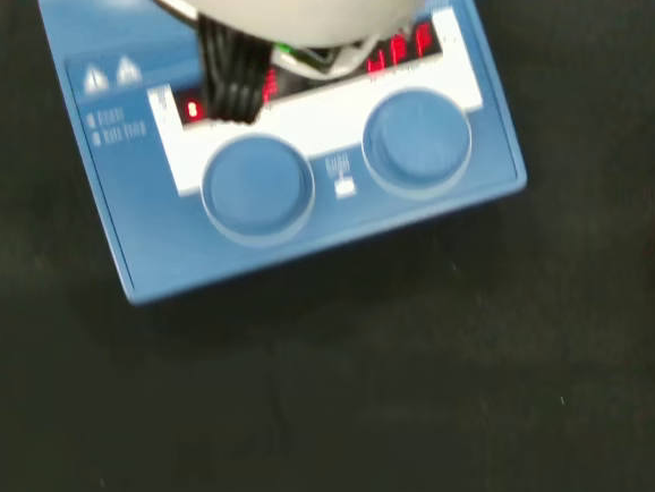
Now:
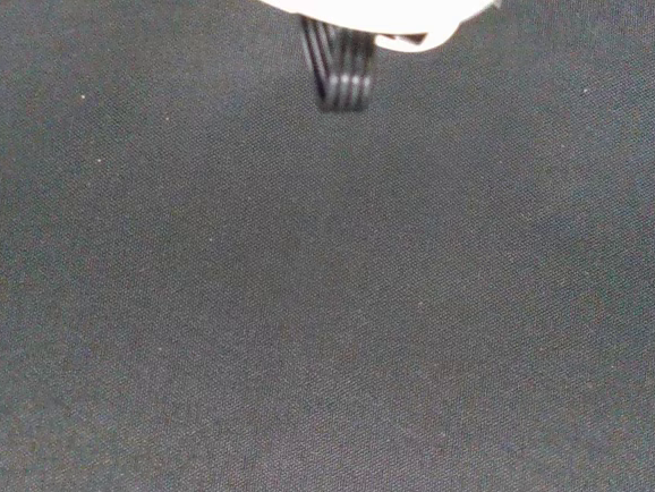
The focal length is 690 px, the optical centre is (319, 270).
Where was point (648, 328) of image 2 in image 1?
out of view
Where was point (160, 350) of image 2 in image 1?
out of view
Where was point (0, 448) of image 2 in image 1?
out of view
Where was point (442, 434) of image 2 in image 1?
out of view
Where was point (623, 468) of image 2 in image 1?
out of view
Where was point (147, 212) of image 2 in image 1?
out of view
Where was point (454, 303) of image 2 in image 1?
out of view
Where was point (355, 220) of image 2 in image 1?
out of view
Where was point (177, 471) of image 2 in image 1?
out of view
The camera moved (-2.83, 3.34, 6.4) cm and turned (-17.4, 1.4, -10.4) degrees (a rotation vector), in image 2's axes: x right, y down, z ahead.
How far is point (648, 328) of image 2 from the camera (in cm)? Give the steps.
Match in image 1: out of view, so can't triangulate
Estimated depth ≈ 19.8 cm
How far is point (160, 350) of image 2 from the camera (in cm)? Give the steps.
Match in image 1: out of view, so can't triangulate
Estimated depth ≈ 19.1 cm
